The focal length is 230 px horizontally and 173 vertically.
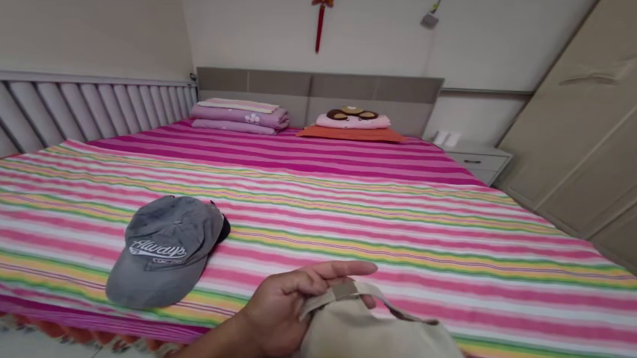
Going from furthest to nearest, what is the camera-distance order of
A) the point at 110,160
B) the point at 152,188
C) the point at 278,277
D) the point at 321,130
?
the point at 321,130
the point at 110,160
the point at 152,188
the point at 278,277

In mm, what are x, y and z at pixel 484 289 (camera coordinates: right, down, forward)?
(331, 298, 495)

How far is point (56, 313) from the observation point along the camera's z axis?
1.513 feet

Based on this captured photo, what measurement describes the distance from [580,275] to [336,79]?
2005 millimetres

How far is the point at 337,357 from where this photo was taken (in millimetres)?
165

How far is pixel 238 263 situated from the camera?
464 millimetres

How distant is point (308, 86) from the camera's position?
2.048 metres

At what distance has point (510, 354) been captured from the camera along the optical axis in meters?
0.367

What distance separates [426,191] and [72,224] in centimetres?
112.2

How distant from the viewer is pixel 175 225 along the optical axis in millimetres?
439

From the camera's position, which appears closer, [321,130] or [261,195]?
[261,195]

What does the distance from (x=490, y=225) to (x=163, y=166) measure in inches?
46.70

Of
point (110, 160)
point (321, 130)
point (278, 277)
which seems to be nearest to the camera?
point (278, 277)

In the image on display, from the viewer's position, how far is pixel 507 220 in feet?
2.576

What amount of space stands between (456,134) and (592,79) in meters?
0.748

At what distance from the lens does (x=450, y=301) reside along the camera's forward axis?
0.457 metres

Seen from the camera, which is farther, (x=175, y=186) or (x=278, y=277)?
(x=175, y=186)

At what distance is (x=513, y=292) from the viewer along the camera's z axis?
49.8cm

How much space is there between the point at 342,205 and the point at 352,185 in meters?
0.208

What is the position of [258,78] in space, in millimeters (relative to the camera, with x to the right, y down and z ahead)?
(-510, -1099, 2002)

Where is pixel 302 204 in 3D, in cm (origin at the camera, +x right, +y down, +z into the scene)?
(-5.3, 10.7, 73.2)

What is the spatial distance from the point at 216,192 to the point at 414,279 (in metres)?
0.634

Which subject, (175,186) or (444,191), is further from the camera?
(444,191)
